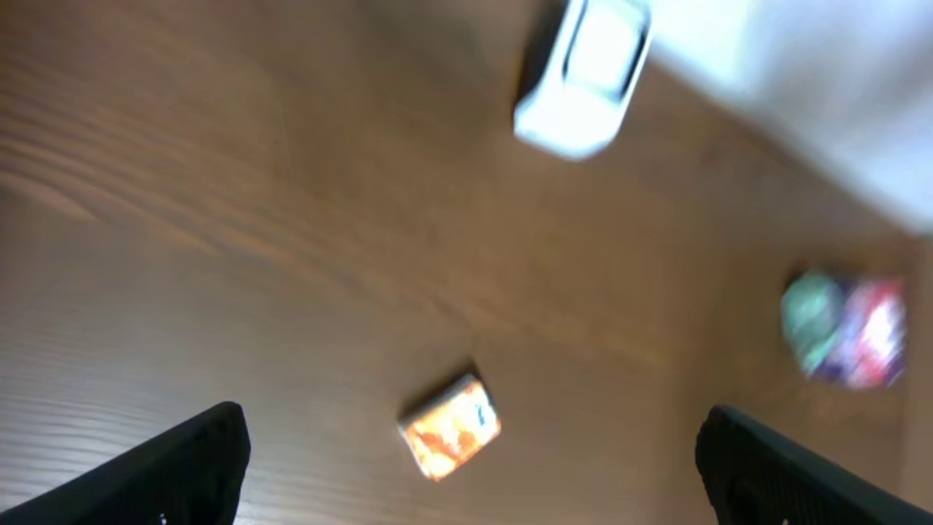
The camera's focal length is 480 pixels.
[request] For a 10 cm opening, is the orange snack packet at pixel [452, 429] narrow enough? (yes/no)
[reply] Yes
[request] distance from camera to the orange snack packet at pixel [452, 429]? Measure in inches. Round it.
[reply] 15
